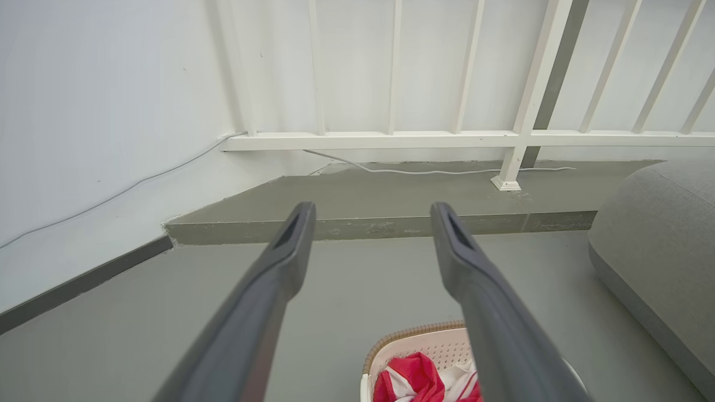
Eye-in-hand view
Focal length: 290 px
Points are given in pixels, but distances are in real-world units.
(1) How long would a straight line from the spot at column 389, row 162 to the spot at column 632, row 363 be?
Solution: ~31.4 inches
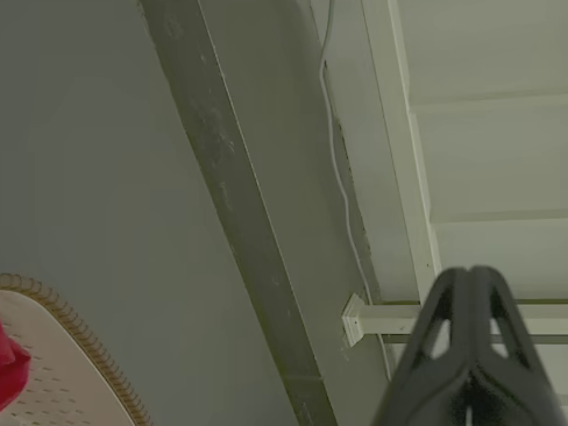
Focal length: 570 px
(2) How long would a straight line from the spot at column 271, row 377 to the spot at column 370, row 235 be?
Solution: ~14.6 inches
